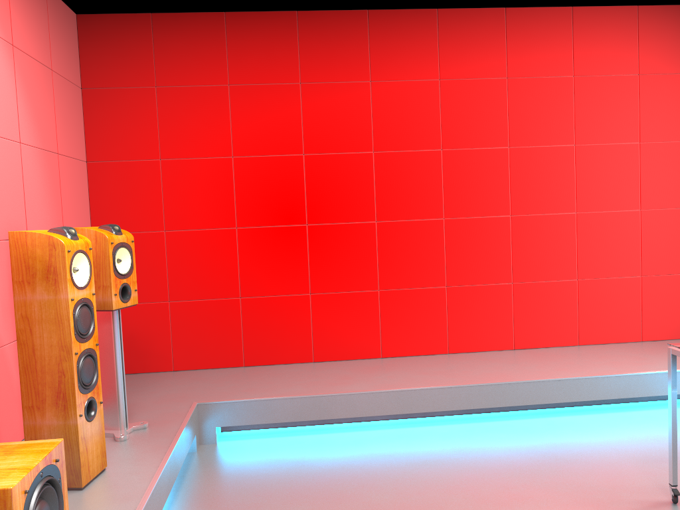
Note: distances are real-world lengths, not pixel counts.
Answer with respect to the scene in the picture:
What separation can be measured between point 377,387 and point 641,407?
5.62 feet

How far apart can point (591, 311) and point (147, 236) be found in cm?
330

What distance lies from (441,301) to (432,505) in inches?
75.4

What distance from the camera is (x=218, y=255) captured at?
164 inches

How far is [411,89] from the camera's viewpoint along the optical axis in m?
4.22

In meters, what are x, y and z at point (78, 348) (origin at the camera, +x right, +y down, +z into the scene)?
(-1.04, 0.37, 2.35)

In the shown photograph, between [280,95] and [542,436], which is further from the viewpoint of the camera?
[280,95]

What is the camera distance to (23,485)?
163 centimetres

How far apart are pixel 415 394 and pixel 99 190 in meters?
2.54

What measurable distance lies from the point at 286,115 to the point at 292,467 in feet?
7.73

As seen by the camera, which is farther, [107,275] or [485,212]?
[485,212]

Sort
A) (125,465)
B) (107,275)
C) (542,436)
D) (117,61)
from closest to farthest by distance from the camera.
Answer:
(125,465)
(107,275)
(542,436)
(117,61)

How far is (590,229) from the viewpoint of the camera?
14.4 ft

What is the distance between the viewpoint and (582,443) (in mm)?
3225

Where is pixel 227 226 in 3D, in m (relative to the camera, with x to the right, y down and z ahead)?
(-0.80, -0.20, 4.17)

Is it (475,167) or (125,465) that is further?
(475,167)

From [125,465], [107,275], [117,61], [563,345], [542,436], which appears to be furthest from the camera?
[563,345]

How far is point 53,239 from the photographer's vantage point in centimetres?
228

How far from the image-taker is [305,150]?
4.19 metres

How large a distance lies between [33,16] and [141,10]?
0.89 meters

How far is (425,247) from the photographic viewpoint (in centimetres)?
430

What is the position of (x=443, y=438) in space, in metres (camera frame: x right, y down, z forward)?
(0.59, 1.05, 3.38)

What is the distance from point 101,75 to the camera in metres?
4.04
